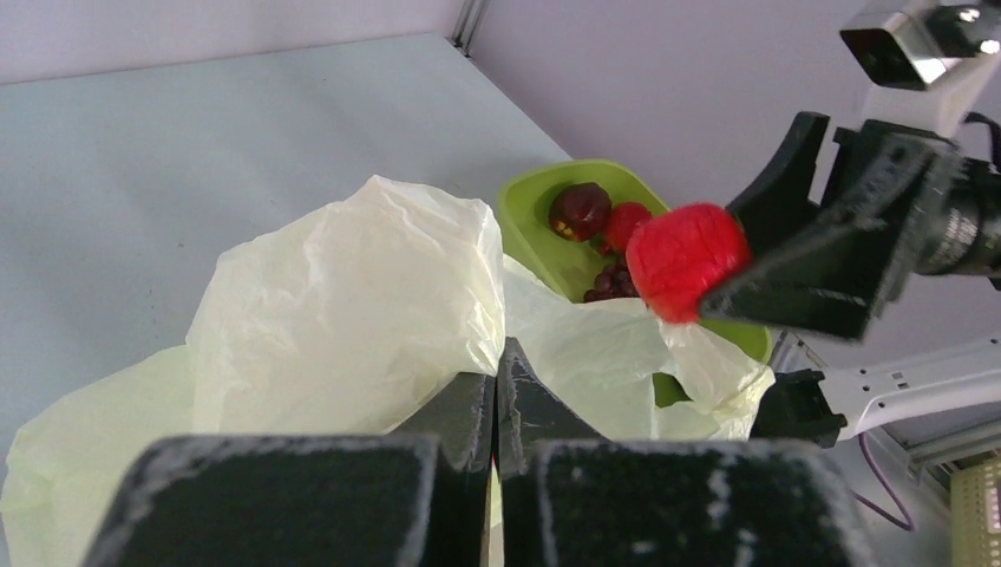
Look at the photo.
Would it be accurate to say the red fruit at (689,248) is farther from the camera than the maroon fruit at (582,203)?
A. yes B. no
B
In a left-right mirrored copy of this photo, which side shows the red fruit at (689,248), left or right?
A. right B. left
B
